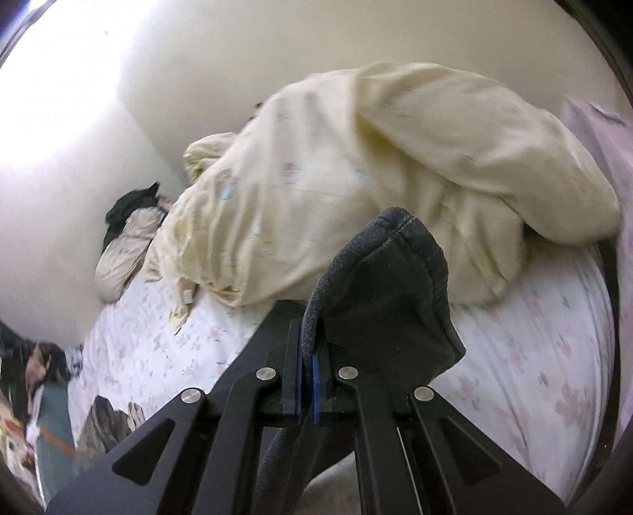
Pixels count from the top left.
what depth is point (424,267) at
4.3 inches
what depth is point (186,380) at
17.1 inches
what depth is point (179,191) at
54.2 inches
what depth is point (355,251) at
3.9 inches
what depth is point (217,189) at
14.1 inches
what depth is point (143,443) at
1.6 inches
